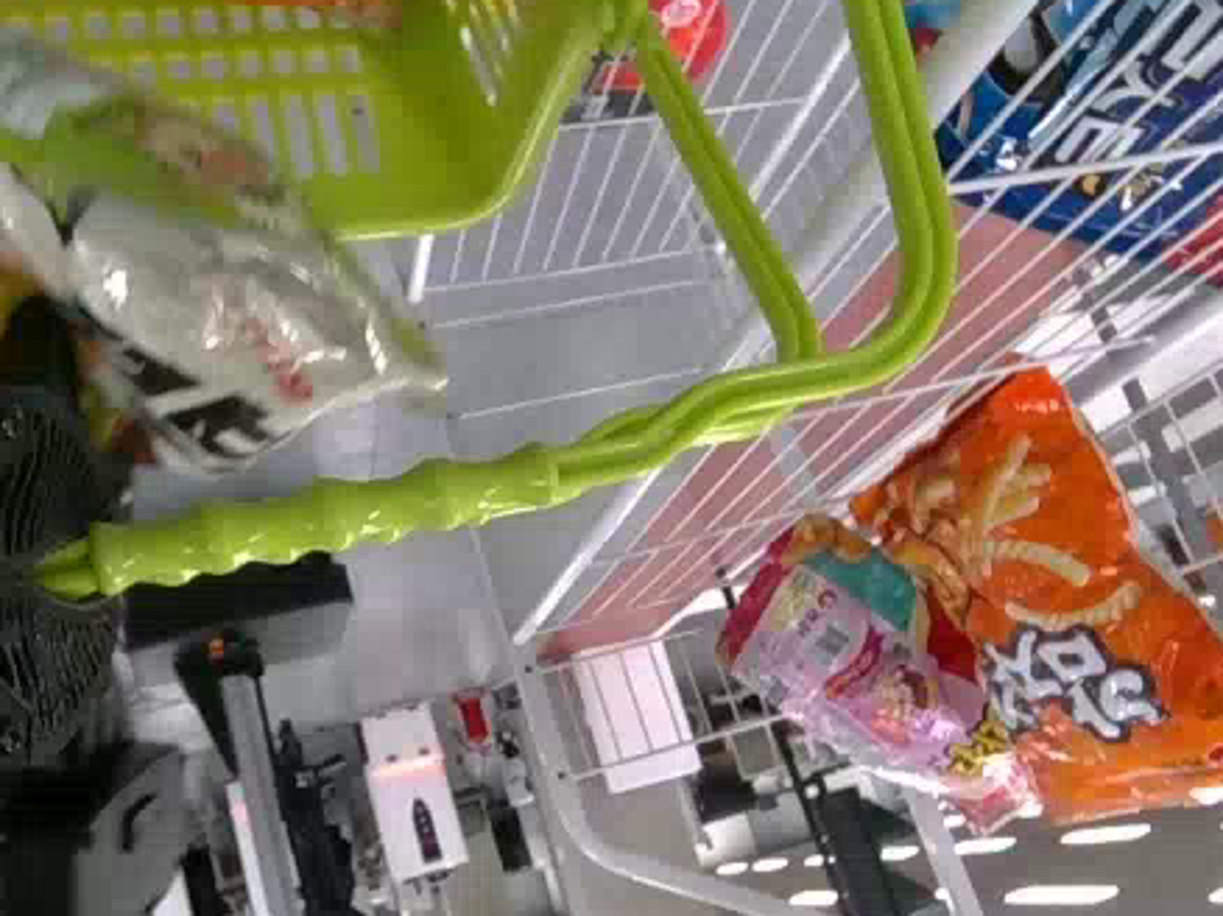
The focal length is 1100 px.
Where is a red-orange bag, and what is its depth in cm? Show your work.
Pixel: (1115, 685)
Edge pixels: (934, 442), (1204, 799)
Apparent size = √((1204 - 934)² + (799 - 442)²) = 448 px
True size ≈ 20.7 cm
Distance = focal length · true size / apparent size = 1100 · 20.7 / 448 = 50.8 cm
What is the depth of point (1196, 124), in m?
0.376
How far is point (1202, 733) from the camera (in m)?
0.479
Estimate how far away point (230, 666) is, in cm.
292.9
